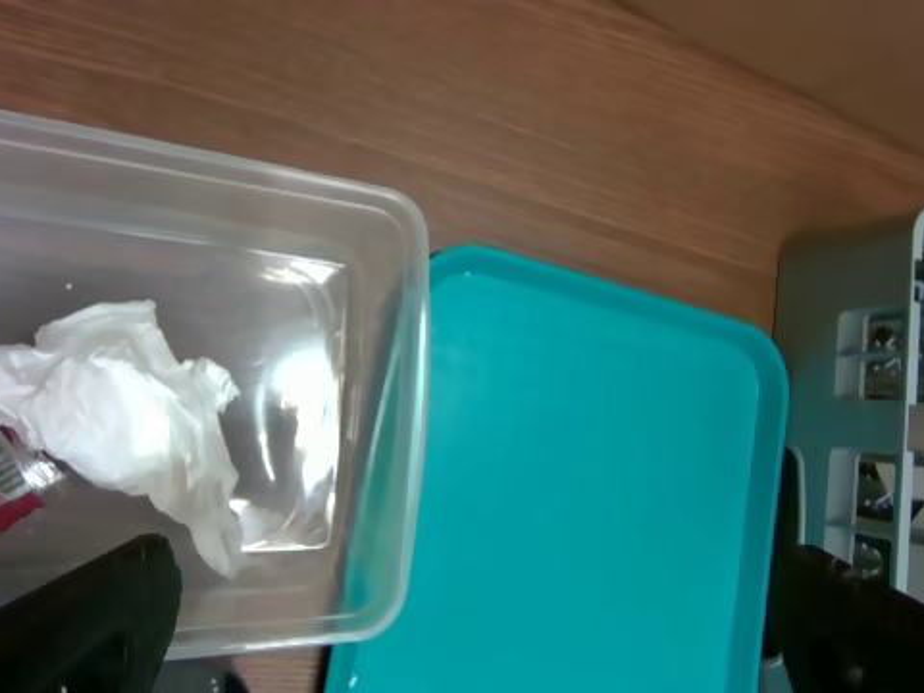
[request] From the tips of the fingers, how far forward along the approach axis is the teal tray near (x=607, y=430) in cm? Round it. Format: JSON
[reply] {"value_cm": 28}
[request] From the tips of the fingers, how far forward along the approach axis is the tissue near (x=112, y=405) in cm? Round it. Format: JSON
[reply] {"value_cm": 15}
[request] Is the teal tray near (x=607, y=430) left or right of the robot hand? Format: JSON
[reply] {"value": "right"}
[request] How far do I shift left or right to line up with the tissue near (x=112, y=405) in cm? Round it. Format: JSON Use signs: + is left.
[reply] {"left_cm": 15}
